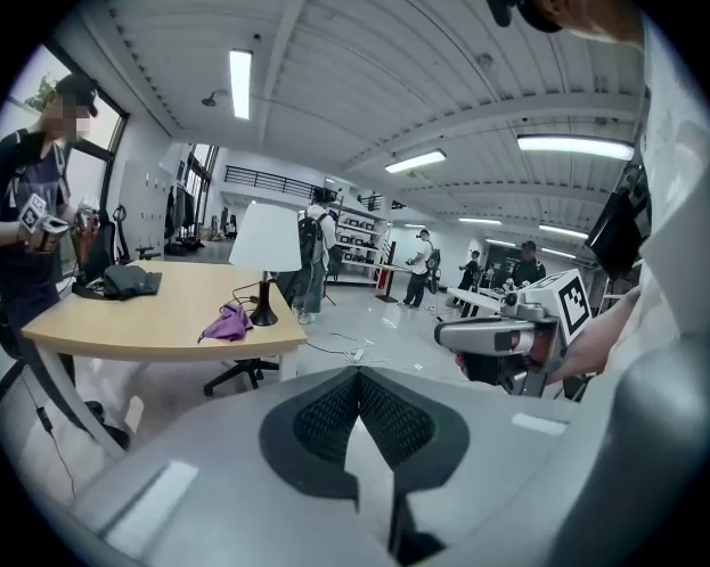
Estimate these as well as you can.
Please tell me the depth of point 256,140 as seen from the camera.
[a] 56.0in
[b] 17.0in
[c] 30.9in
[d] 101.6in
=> d
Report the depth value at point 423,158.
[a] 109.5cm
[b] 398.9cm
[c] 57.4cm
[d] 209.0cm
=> d
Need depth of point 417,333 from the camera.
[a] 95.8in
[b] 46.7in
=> a
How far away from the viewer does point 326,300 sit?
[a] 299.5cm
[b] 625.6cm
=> a
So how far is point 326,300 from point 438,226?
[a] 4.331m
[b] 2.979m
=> a
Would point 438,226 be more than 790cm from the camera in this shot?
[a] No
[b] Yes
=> a
